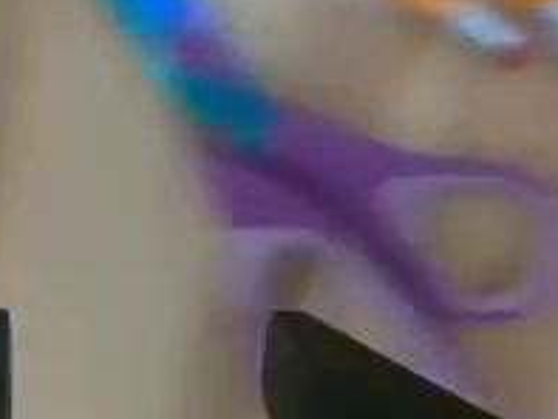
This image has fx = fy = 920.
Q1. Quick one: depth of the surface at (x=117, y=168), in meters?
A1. About 0.192 m from the camera.

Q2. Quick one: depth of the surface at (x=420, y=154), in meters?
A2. About 0.208 m from the camera.

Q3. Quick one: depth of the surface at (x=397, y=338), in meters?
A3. About 0.217 m from the camera.

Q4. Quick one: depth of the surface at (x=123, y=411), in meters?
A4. About 0.204 m from the camera.

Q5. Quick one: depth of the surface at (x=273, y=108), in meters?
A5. About 0.193 m from the camera.

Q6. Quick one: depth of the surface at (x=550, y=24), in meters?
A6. About 0.210 m from the camera.

